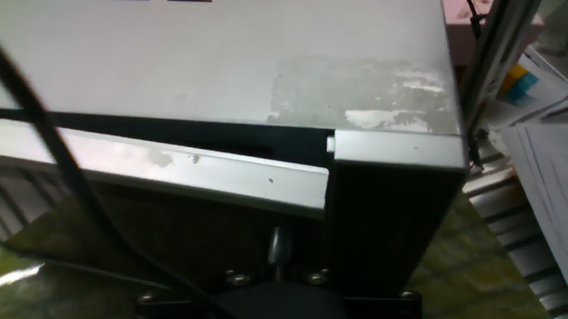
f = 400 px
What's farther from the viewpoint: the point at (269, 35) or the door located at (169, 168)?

point at (269, 35)

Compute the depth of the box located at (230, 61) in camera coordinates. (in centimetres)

29.3

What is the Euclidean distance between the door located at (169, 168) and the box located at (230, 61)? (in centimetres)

10.1

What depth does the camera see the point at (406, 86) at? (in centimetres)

27.0

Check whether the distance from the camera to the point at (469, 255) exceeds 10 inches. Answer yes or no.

Yes.

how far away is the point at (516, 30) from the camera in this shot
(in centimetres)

39.2

